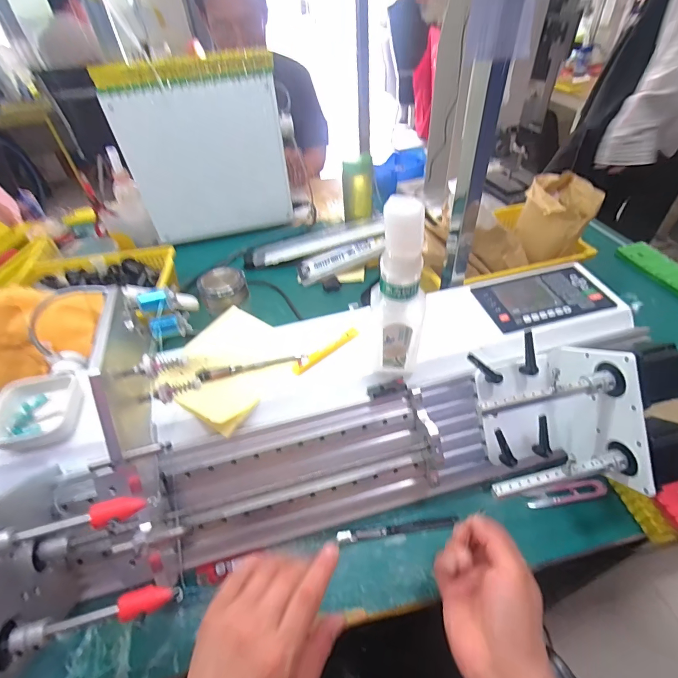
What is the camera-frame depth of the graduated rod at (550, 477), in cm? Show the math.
Edge pixels: (491, 489), (626, 459)
Real size across the line of sight ≈ 13.7 cm
Apparent size = sqrt((626 - 491)^2 + (489 - 459)^2) = 138 px
Focal length ≈ 370 px
Distance = focal length * real size / apparent size = 370 * 13.7 / 138 = 36.7 cm
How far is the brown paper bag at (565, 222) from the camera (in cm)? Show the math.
Edge pixels: (578, 175), (529, 262)
Real size across the line of sight ≈ 18.3 cm
Apparent size = sqrt((578 - 529)^2 + (262 - 175)^2) = 100 px
Distance = focal length * real size / apparent size = 370 * 18.3 / 100 = 67.7 cm
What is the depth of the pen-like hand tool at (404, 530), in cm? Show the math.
Edge pixels: (335, 538), (458, 520)
Real size across the line of sight ≈ 15.1 cm
Apparent size = sqrt((458 - 335)^2 + (538 - 520)^2) = 124 px
Distance = focal length * real size / apparent size = 370 * 15.1 / 124 = 45.1 cm
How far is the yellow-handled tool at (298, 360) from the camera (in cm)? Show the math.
Edge pixels: (197, 378), (359, 333)
Real size across the line of sight ≈ 21.3 cm
Apparent size = sqrt((359 - 197)^2 + (378 - 333)^2) = 168 px
Distance = focal length * real size / apparent size = 370 * 21.3 / 168 = 46.9 cm
